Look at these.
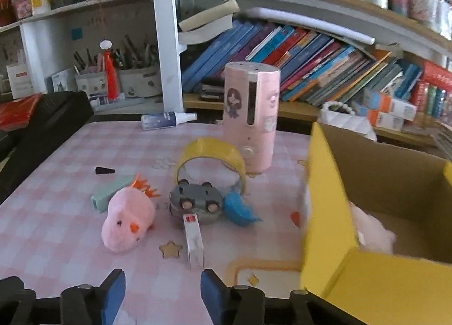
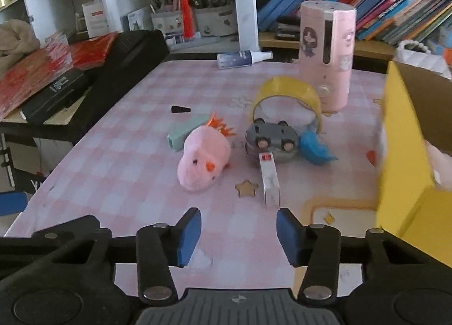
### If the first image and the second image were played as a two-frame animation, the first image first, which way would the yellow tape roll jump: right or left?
right

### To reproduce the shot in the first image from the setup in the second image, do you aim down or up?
up

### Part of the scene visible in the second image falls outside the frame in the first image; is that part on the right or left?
left

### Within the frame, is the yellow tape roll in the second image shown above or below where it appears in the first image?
above

